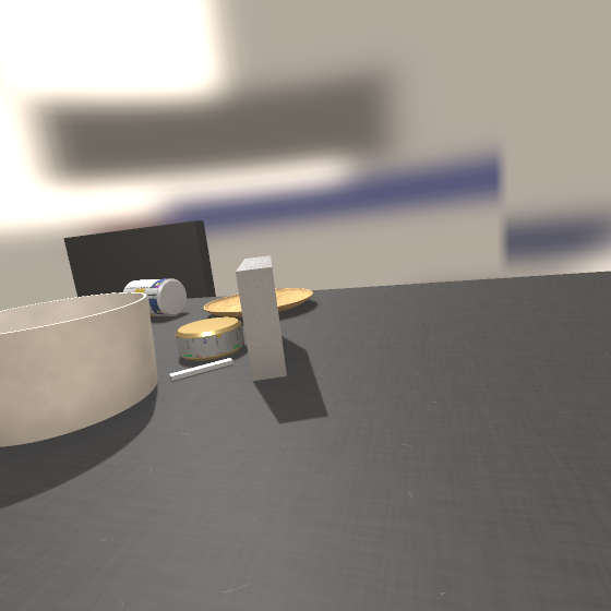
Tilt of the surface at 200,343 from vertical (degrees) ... 1 deg
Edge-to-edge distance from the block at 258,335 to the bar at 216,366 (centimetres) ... 2.4 centimeters
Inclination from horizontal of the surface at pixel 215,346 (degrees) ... 90 deg
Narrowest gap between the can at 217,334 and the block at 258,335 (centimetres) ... 1.4 centimeters
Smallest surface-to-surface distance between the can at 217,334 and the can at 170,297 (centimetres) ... 23.4 centimeters
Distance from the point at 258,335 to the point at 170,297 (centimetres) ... 43.6 centimeters
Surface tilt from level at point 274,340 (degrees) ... 90 deg
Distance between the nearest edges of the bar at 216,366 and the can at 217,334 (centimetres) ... 2.3 centimeters
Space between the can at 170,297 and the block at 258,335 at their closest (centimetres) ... 28.5 centimeters
